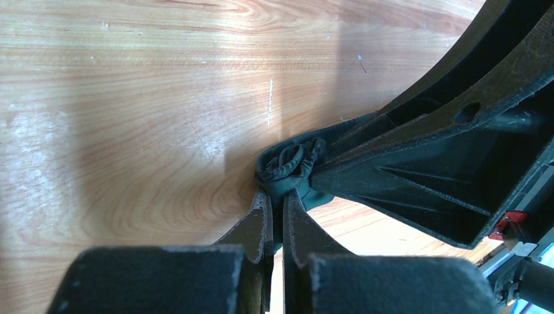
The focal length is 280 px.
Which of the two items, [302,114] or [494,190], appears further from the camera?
[302,114]

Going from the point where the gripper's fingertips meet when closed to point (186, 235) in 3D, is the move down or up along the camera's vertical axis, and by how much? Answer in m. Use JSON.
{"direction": "down", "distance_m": 0.019}

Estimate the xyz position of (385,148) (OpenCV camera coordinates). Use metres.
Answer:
(0.044, -0.005, 0.121)

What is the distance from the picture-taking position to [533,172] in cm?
9.4

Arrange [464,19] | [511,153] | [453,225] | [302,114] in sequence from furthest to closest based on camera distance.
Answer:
1. [464,19]
2. [302,114]
3. [453,225]
4. [511,153]

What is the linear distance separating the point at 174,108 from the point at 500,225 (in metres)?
0.150

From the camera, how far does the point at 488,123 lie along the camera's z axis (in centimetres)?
9.3

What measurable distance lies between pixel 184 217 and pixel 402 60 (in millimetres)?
178

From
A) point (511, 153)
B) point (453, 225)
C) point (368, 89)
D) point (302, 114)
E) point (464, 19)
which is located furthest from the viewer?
point (464, 19)

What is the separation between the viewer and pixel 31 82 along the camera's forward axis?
9.5 centimetres

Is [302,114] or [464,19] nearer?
[302,114]

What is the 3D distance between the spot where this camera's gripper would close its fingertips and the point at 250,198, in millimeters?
16

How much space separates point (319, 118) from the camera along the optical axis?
168 millimetres

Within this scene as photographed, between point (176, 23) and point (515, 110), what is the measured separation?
0.129 metres

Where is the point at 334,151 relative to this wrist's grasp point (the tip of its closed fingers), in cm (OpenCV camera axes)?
(3.0, -2.2, 0.8)

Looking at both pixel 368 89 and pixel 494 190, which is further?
pixel 368 89

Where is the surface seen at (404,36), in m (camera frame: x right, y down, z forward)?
(0.086, -0.087, 0.198)

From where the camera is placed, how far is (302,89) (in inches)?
6.20

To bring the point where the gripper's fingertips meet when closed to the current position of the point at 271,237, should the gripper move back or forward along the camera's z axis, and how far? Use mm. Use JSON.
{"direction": "back", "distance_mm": 66}

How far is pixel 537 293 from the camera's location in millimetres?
414

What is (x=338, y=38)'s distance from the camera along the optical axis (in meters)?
0.165

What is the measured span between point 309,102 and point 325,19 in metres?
0.046

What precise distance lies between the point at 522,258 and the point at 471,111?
490mm

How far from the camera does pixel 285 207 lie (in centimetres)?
11.3

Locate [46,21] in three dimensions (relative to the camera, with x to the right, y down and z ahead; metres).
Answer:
(-0.079, -0.046, 0.094)

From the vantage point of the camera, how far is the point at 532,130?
0.092 m

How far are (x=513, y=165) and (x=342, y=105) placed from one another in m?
0.095
